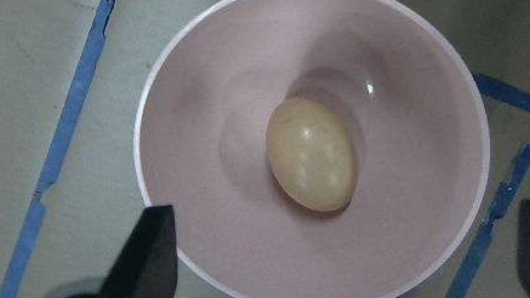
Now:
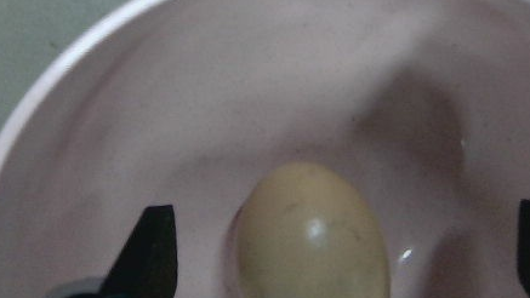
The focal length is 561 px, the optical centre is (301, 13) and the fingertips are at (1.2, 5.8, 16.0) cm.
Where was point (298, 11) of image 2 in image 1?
[271, 17]
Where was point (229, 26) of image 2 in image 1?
[235, 33]
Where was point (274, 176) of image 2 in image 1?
[279, 108]
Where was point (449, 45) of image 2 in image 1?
[350, 23]
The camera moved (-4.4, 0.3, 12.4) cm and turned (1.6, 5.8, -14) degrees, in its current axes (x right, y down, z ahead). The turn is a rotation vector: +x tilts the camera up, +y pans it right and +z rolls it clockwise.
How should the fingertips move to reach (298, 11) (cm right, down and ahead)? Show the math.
In image 1: (271, 17)
Lens distortion: small
With the camera's turn undone = (271, 17) rotated by (-1.6, -5.8, 14) degrees = (212, 18)
Disparity in x = 212 - 298 = -86 px
Pixels from centre = 212 - 301 = -89 px
Depth = (focal length * move right - pixels from centre * move ahead) / disparity = (561 * (-4.4) - (-89) * 12.4) / (-86) = (-2468.4 - (-1103.6)) / (-86) = -1364.8 / (-86) = 15.9 cm
Right of the camera = (x - centre x) * depth / focal length = (298 - 301) * 15.9 / 561 = -0.1 cm
Down from the camera = (y - centre y) * depth / focal length = (11 - 13) * 15.9 / 561 = -0.1 cm
Offset = (right, down, depth) - fingertips = (-0.1, -0.1, 15.9) - (1.2, 5.8, 16.0) = (-1.3, -5.9, -0.1) cm
Would closing now pinch that exact spot? no
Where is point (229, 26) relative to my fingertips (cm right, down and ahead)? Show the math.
In image 1: (235, 33)
Lens distortion: small
With the camera's turn undone = (235, 33) rotated by (-1.6, -5.8, 14) degrees = (172, 25)
Disparity in x = 172 - 229 = -57 px
Pixels from centre = 172 - 301 = -129 px
Depth = (focal length * move right - pixels from centre * move ahead) / disparity = (561 * (-4.4) - (-129) * 12.4) / (-57) = (-2468.4 - (-1599.6)) / (-57) = -868.8 / (-57) = 15.2 cm
Right of the camera = (x - centre x) * depth / focal length = (229 - 301) * 15.2 / 561 = -2.0 cm
Down from the camera = (y - centre y) * depth / focal length = (26 - 13) * 15.2 / 561 = 0.4 cm
Offset = (right, down, depth) - fingertips = (-2.0, 0.4, 15.2) - (1.2, 5.8, 16.0) = (-3.2, -5.4, -0.8) cm
Would closing now pinch that exact spot? no
